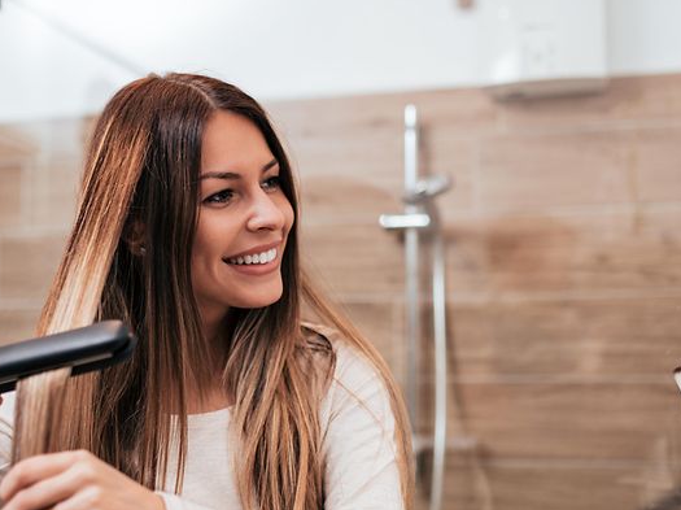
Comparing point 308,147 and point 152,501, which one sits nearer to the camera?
point 152,501

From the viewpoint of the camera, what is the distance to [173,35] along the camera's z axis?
1.53 meters

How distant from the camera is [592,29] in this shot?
1388 mm

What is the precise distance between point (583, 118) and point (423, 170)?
0.25 metres

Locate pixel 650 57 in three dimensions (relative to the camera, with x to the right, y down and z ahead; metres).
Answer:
(0.43, -0.27, 1.37)

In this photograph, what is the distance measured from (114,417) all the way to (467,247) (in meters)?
0.66

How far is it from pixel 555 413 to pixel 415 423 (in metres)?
0.22

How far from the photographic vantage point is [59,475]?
0.57m

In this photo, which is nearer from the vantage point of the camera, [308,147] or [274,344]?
[274,344]

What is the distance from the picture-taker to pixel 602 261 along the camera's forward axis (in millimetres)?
1408

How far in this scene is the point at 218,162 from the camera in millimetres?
1021

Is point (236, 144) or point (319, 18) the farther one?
point (319, 18)

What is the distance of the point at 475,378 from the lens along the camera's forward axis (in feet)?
4.81

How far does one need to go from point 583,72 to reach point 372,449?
0.71 m

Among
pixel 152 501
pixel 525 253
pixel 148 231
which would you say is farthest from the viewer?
pixel 525 253

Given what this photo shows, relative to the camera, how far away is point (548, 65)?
1.43 m

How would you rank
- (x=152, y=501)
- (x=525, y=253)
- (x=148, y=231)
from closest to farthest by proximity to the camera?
(x=152, y=501), (x=148, y=231), (x=525, y=253)

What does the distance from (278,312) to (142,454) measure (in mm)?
213

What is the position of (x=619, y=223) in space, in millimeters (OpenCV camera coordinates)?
(399, -44, 1405)

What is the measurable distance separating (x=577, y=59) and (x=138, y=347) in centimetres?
76

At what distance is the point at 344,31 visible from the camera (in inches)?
59.8

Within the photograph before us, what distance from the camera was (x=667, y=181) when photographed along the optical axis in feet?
4.51

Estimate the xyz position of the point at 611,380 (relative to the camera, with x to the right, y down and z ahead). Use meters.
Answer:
(0.39, 0.18, 1.39)
